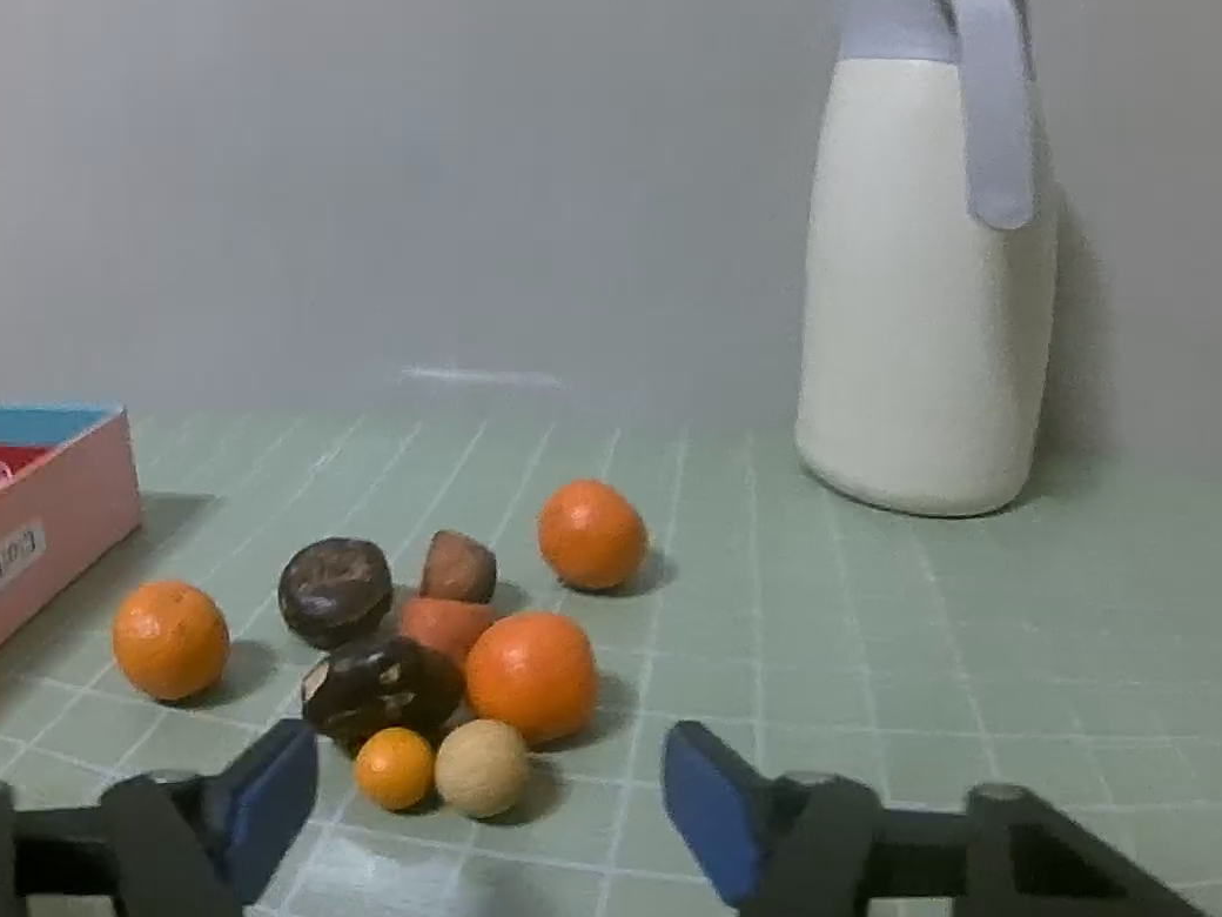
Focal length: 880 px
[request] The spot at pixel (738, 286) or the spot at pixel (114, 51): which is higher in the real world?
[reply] The spot at pixel (114, 51)
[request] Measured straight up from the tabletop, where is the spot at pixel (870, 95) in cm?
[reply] 18.9 cm
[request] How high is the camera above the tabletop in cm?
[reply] 16.4 cm
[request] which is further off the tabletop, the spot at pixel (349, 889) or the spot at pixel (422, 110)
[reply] The spot at pixel (422, 110)
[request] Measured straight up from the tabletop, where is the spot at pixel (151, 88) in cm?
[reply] 22.7 cm
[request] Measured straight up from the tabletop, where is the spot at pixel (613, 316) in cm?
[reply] 5.5 cm
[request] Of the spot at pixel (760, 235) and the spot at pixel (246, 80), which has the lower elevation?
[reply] The spot at pixel (760, 235)
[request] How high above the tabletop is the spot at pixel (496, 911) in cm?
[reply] 0.0 cm
